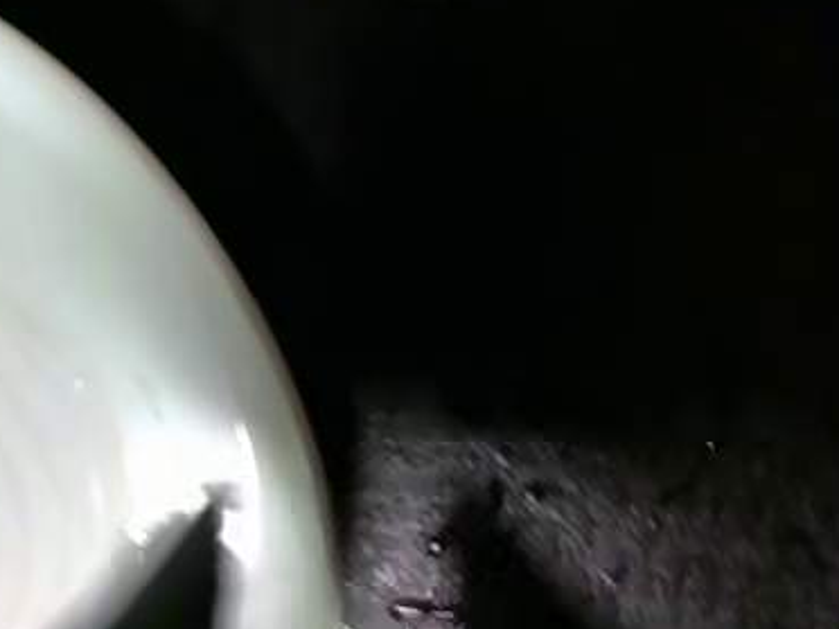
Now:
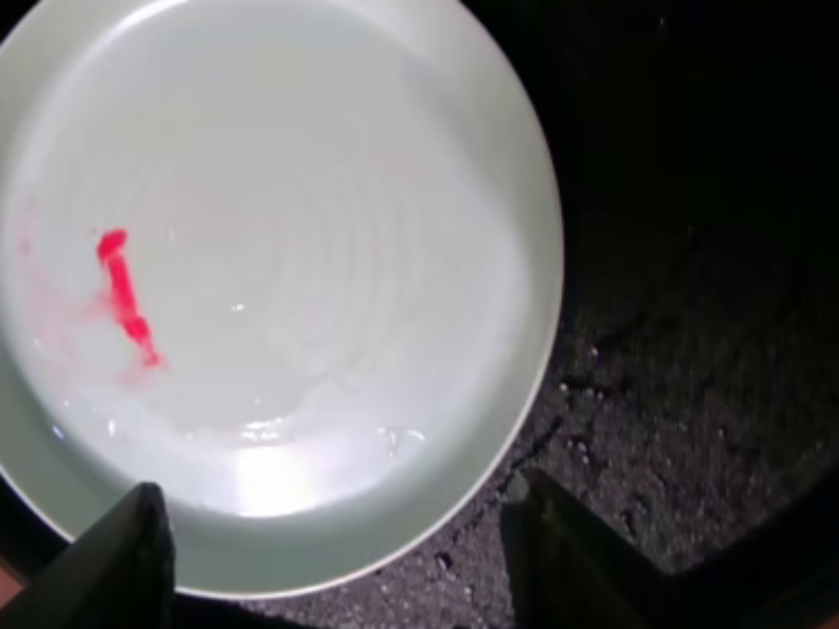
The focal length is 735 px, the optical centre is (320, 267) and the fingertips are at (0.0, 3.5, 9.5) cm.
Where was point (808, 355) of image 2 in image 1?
[763, 504]
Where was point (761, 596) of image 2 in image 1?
out of view
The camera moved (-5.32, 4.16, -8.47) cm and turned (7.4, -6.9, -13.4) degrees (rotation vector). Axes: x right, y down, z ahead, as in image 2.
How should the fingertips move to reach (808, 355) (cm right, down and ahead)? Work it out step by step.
Match in image 1: (763, 504)
Lens distortion: small
Corrected for the turn = (763, 504) rotated by (-7.4, 6.9, 13.4) degrees = (836, 764)
Shift in y = 764 - 355 = 409 px
Pixels from centre = 764 - 267 = 497 px
Depth = (focal length × move down - pixels from centre × move ahead) / shift = (735 × 4.16 - 497 × (-8.47)) / 409 = (3057.6 - (-4209.59)) / 409 = 7267.19 / 409 = 17.8 cm
Right of the camera ≈ 12.0 cm
Down from the camera ≈ 2.1 cm
From the fingertips = (right, down, depth) - fingertips = (12.0, 2.1, 17.8) - (0.0, 3.5, 9.5) = (12.0, -1.4, 8.3) cm
Between the fingers? no
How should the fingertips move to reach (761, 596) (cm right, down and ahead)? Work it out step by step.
Match in image 1: out of view, so can't triangulate
Estimated depth ≈ 17.3 cm
Right of the camera ≈ 10.5 cm
Down from the camera ≈ 7.9 cm
From the fingertips = (right, down, depth) - fingertips = (10.5, 7.9, 17.3) - (0.0, 3.5, 9.5) = (10.5, 4.4, 7.8) cm
Between the fingers? no
